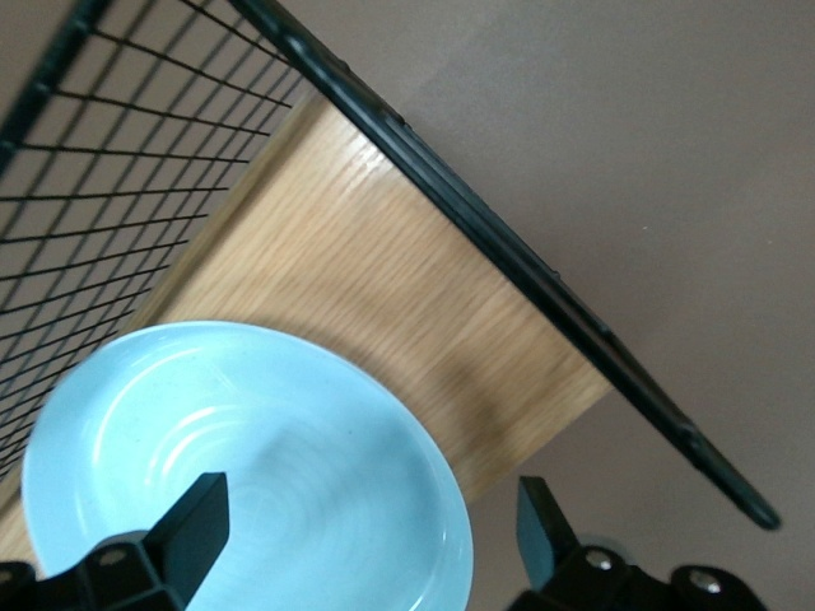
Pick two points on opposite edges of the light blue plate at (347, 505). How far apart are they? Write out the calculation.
Real span ≈ 16.6 cm
Edges: (24, 466), (447, 466)
Span in the image = 447 - 24 = 423 px
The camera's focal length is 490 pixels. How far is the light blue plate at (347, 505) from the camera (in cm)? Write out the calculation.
Depth = focal length · real span / span in the image = 490 · 16.6 / 423 = 19.2 cm
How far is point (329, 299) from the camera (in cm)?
18.4
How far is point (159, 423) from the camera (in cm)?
19.7
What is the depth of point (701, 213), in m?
0.310
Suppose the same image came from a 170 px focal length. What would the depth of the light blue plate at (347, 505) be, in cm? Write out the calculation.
Depth = focal length · real span / span in the image = 170 · 16.6 / 423 = 6.7 cm
